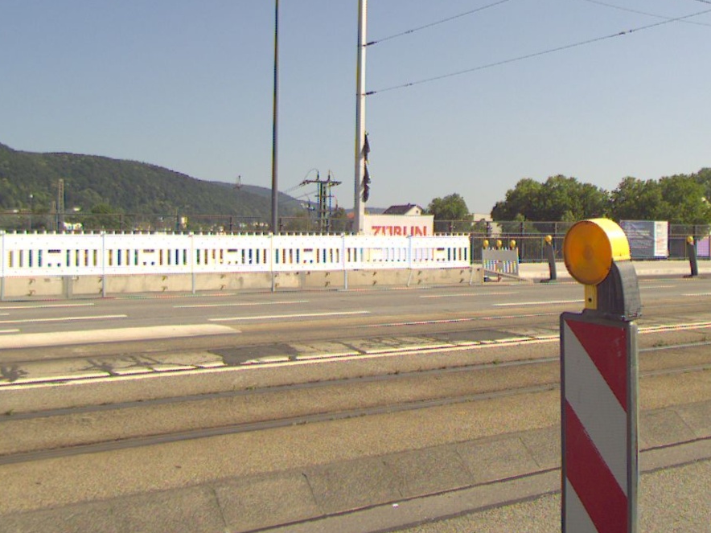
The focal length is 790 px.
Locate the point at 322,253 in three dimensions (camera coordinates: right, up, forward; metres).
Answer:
(-0.91, 0.34, 21.60)

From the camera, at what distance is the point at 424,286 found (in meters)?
19.8

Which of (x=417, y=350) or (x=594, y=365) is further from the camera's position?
(x=417, y=350)

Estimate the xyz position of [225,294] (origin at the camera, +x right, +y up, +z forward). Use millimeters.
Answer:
(-2860, -585, 17414)

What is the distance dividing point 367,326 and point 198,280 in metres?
10.5

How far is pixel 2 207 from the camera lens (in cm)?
2499

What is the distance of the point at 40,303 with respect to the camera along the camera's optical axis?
15.2m

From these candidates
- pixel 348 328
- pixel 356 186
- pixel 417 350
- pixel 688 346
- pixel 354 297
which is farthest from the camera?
pixel 356 186

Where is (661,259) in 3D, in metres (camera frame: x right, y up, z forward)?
(13.54, 0.33, 35.05)

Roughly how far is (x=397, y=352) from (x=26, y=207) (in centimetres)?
2090

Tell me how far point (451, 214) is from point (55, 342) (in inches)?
1059

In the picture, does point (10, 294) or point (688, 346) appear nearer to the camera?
point (688, 346)

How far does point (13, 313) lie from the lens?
13352 mm

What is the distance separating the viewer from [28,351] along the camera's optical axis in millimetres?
7850

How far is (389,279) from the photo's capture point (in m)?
22.7

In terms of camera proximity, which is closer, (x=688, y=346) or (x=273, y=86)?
(x=688, y=346)

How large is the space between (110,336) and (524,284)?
13.8 metres

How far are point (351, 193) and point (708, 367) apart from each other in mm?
19611

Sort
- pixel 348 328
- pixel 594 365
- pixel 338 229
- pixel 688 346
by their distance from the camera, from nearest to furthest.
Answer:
pixel 594 365, pixel 688 346, pixel 348 328, pixel 338 229

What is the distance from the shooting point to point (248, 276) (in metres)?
20.4

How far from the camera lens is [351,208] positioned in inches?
1031

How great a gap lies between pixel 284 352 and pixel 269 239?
43.2 ft

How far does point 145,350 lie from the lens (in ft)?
26.0
